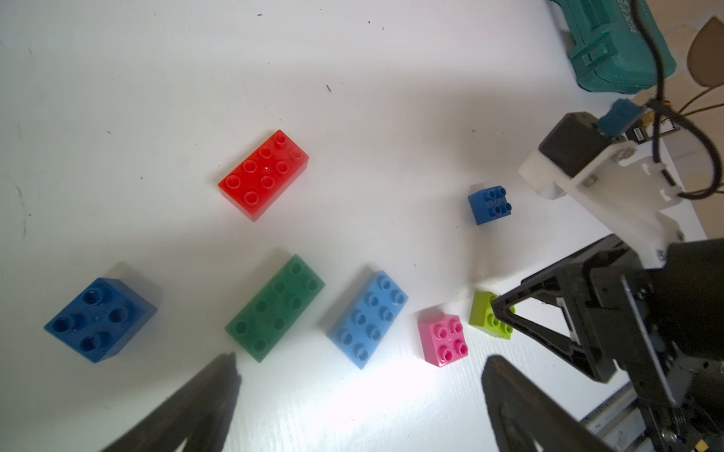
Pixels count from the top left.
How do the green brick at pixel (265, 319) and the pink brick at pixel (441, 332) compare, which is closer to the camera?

Pretty sure it's the green brick.

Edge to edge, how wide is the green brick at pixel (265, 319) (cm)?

Around 3.1 cm across.

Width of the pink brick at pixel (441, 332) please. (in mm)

That'd be about 36 mm.

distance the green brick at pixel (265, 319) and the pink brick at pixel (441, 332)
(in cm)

14.1 cm or so.

